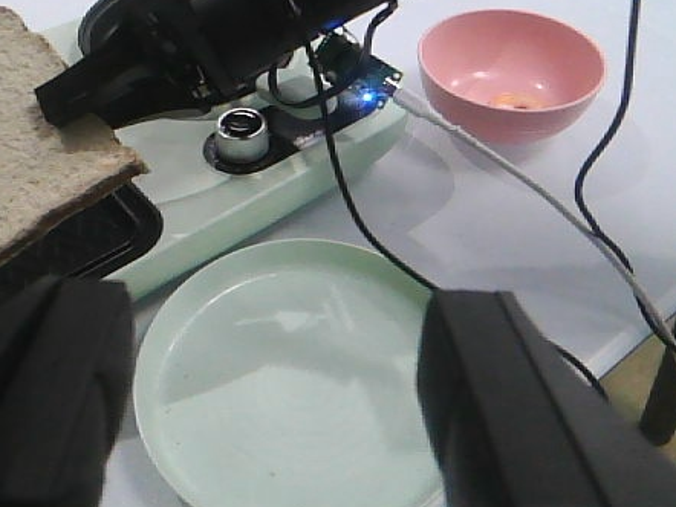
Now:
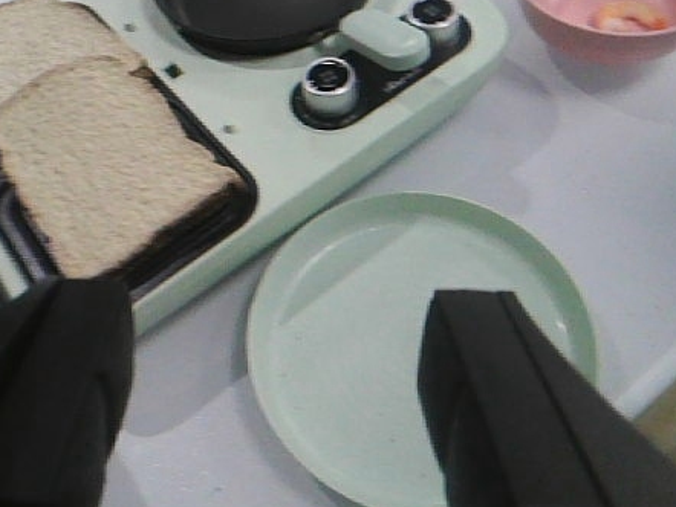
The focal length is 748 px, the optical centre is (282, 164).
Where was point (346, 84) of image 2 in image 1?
[257, 132]
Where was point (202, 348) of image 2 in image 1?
hidden
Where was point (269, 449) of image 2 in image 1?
[147, 486]
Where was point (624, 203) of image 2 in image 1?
[512, 265]
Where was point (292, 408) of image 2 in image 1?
[176, 443]
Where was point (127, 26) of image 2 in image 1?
hidden
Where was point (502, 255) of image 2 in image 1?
[396, 304]
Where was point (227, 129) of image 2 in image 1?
hidden
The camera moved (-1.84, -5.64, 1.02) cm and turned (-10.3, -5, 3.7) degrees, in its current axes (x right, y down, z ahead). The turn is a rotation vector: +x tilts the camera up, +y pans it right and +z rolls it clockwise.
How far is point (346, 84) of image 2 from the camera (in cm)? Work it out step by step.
In image 1: (257, 132)
Lens distortion: small
With the camera's turn undone = (257, 132) rotated by (10.3, 5, -3.7) degrees = (316, -6)
Shift in y = -6 - 84 = -90 px
Pixels from centre = -6 - 164 = -170 px
Depth = (focal length * move down - pixels from centre * move ahead) / shift = (748 * (-5.64) - (-170) * 1.02) / (-90) = (-4218.72 - (-173.4)) / (-90) = -4045.32 / (-90) = 44.9 cm
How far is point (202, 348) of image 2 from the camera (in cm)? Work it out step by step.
In image 1: hidden, so can't triangulate
Depth ≈ 43.9 cm
